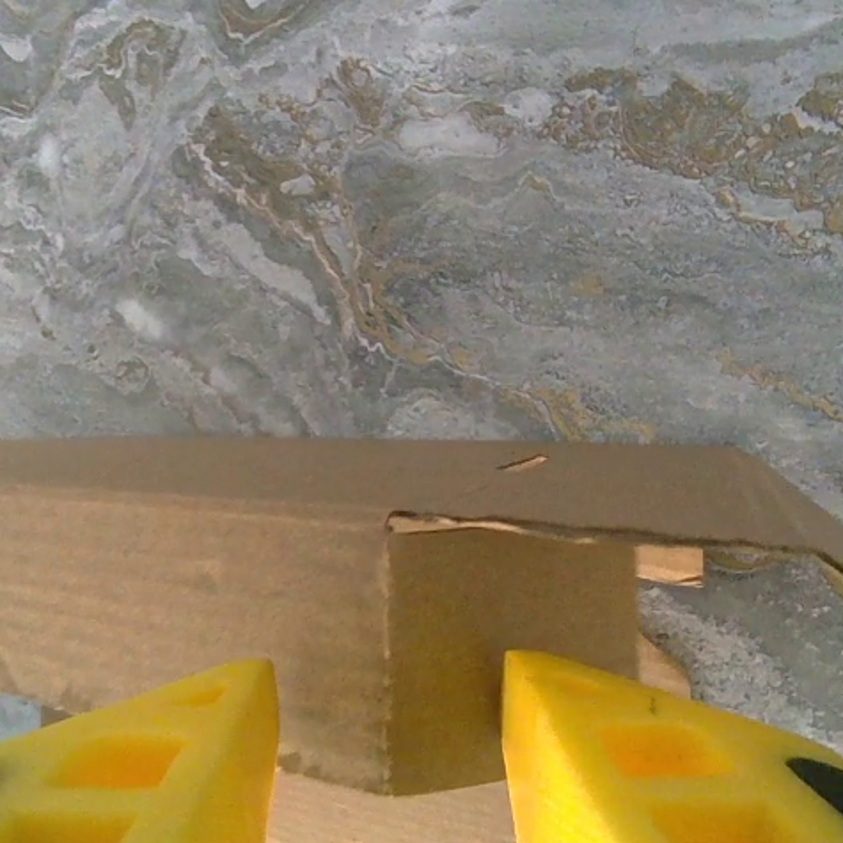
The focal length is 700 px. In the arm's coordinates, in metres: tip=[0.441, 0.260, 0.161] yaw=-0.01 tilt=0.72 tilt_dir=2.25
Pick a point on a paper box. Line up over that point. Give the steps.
Paper box: at (389, 639)
Where the gripper would land: (390, 689)
Gap right in the image: about 0.001 m
Gap up in the image: about 0.007 m
Image right, in the arm's axes = (cos(yaw), sin(yaw)) = (cos(-0.01), sin(-0.01)) = (1.000, -0.010)
Image up, in the arm's axes = (-sin(yaw), cos(yaw)) = (0.010, 1.000)
Move = gap right * image right + gap up * image up = 0.001 * (1.000, -0.010) + 0.007 * (0.010, 1.000) = (0.001, 0.007) m
Goal = tip + move = (0.441, 0.260) + (0.001, 0.007) = (0.442, 0.267) m
Length of the move = sqrt(0.001^2 + 0.007^2) = 0.007 m
Lined up already (within 0.02 m)? 0.007 < 0.02, so yes
